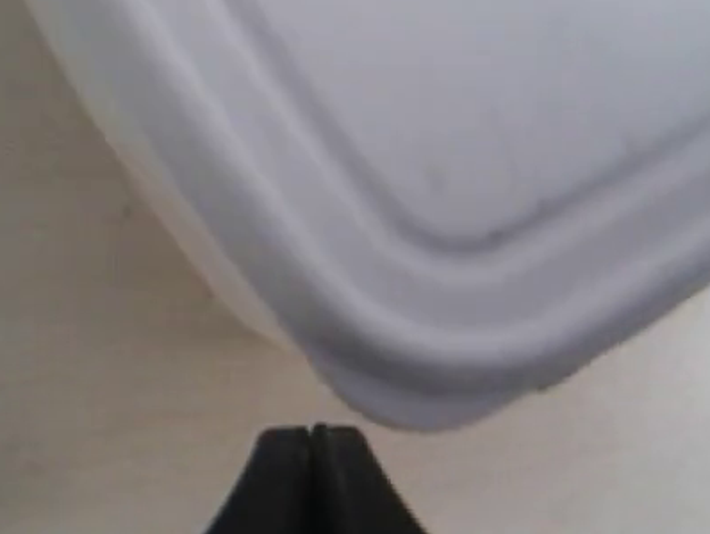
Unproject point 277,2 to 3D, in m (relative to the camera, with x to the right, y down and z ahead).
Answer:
(-0.014, -0.049, 0.162)

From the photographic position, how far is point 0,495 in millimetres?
140

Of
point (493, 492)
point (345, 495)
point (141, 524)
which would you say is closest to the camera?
point (345, 495)

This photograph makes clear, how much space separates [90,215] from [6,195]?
0.55 inches

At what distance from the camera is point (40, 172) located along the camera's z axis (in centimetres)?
14.8

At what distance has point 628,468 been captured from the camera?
0.177 metres

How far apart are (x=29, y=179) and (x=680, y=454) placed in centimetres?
13.6

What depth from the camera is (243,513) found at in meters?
0.091

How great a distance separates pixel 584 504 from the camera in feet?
0.568

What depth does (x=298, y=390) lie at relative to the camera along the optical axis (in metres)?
0.158

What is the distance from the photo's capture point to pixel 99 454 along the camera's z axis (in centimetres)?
14.6

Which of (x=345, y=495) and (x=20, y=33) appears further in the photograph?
(x=20, y=33)

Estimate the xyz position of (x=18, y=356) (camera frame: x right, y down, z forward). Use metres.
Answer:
(-0.056, 0.015, 0.144)

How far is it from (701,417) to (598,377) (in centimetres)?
2.4

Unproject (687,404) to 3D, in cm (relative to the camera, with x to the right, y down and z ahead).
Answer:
(6.7, 2.8, 18.3)

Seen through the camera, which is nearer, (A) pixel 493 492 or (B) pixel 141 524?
(B) pixel 141 524

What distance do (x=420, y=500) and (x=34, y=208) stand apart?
3.40 inches

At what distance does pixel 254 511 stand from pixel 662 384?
0.381ft

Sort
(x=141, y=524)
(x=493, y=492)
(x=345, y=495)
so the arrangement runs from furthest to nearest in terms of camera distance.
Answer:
(x=493, y=492) > (x=141, y=524) > (x=345, y=495)

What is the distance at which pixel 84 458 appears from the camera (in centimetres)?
14.5

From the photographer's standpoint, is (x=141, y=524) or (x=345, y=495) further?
(x=141, y=524)

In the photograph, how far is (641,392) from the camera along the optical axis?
0.591ft
